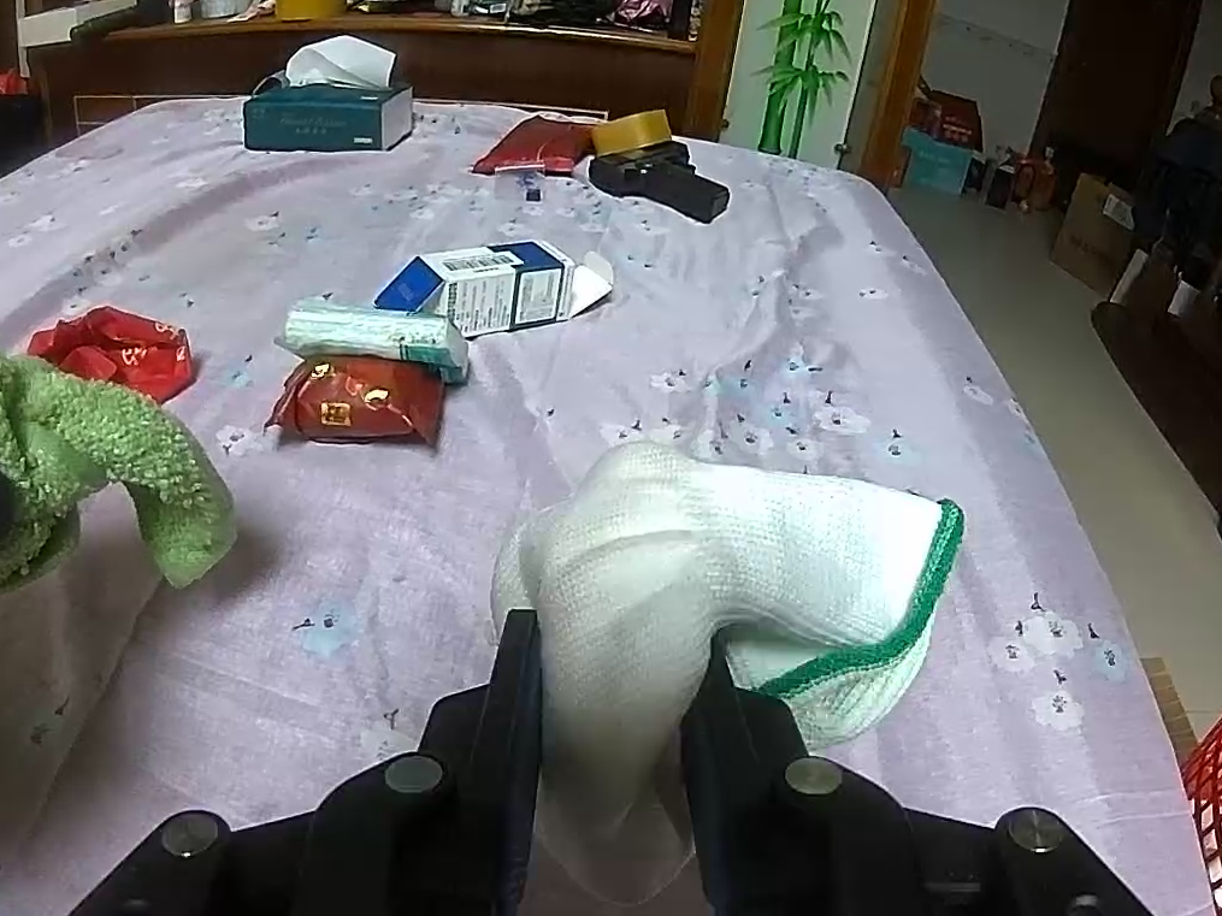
[request] Judging by the photo, is the green cloth near <55, 459> more to the left or more to the right than the cardboard box near <1098, 230>? Format: JSON
[reply] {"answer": "left"}
[request] Is the width of the dark red packet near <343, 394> under 0.02 m? Format: JSON
[reply] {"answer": false}
[request] To drag the green cloth near <55, 459> across to the cardboard box near <1098, 230>, does it go up or down in the image? Format: JSON
[reply] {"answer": "up"}
[request] Taking the dark red packet as the fixed target, in which direction, right or left, must the green cloth near <55, 459> travel within the frame? Format: JSON
[reply] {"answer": "right"}
